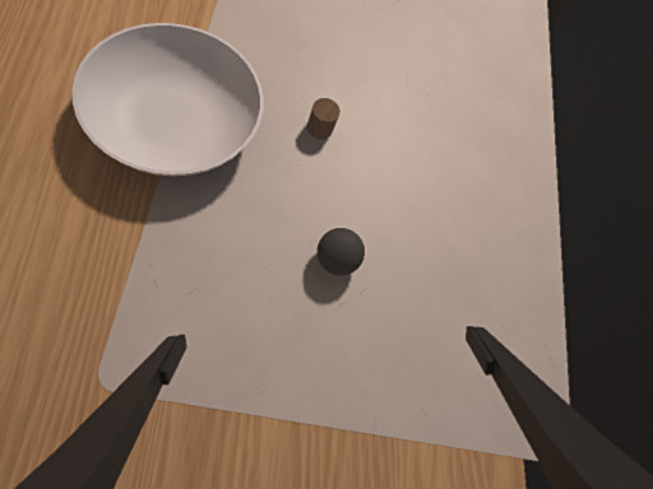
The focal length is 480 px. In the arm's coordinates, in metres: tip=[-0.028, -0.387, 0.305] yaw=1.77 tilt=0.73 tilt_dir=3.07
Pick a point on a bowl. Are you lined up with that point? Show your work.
Bowl: pixel (167, 98)
Where the gripper would land if it went straight down: (260, 390)
Error right in the image ≈ -0.094 m
Error up in the image ≈ 0.272 m
Image right, in the arm's axes = (cos(yaw), sin(yaw)) = (cos(1.77), sin(1.77)) = (-0.198, 0.980)
Image up, in the arm's axes = (-sin(yaw), cos(yaw)) = (-0.980, -0.198)
Move = error right · image right + error up · image up = -0.094 · (-0.198, 0.980) + 0.272 · (-0.980, -0.198) = (-0.248, -0.146) m
Target = tip + move = (-0.028, -0.387) + (-0.248, -0.146) = (-0.276, -0.533) m
Length of the move = √((-0.248)² + (-0.146)²) = 0.288 m
Lined up (within 0.02 m)? 0.288 ≥ 0.02, so no
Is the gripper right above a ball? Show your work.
Ball: pixel (341, 251)
Where the gripper would land if it went straight down: (260, 390)
Error right in the image ≈ 0.062 m
Error up in the image ≈ 0.109 m
Image right, in the arm's axes = (cos(yaw), sin(yaw)) = (cos(1.77), sin(1.77)) = (-0.198, 0.980)
Image up, in the arm's axes = (-sin(yaw), cos(yaw)) = (-0.980, -0.198)
Move = error right · image right + error up · image up = 0.062 · (-0.198, 0.980) + 0.109 · (-0.980, -0.198) = (-0.119, 0.039) m
Target = tip + move = (-0.028, -0.387) + (-0.119, 0.039) = (-0.147, -0.348) m
Length of the move = √((-0.119)² + 0.039²) = 0.125 m
Lined up (within 0.02 m)? 0.125 ≥ 0.02, so no
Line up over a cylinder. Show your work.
Cylinder: pixel (323, 119)
Where the gripper would land if it went straight down: (260, 390)
Error right in the image ≈ 0.053 m
Error up in the image ≈ 0.248 m
Image right, in the arm's axes = (cos(yaw), sin(yaw)) = (cos(1.77), sin(1.77)) = (-0.198, 0.980)
Image up, in the arm's axes = (-sin(yaw), cos(yaw)) = (-0.980, -0.198)
Move = error right · image right + error up · image up = 0.053 · (-0.198, 0.980) + 0.248 · (-0.980, -0.198) = (-0.254, 0.003) m
Target = tip + move = (-0.028, -0.387) + (-0.254, 0.003) = (-0.282, -0.384) m
Length of the move = √((-0.254)² + 0.003²) = 0.254 m
Lined up before the move (within 0.02 m)? 0.254 ≥ 0.02, so no
